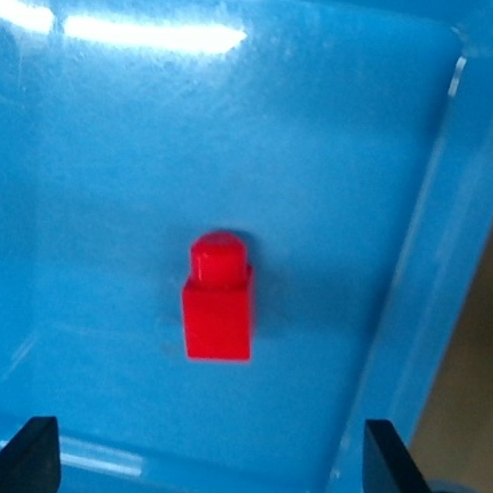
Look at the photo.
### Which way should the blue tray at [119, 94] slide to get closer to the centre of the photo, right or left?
right

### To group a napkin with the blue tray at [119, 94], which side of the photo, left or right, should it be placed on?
left

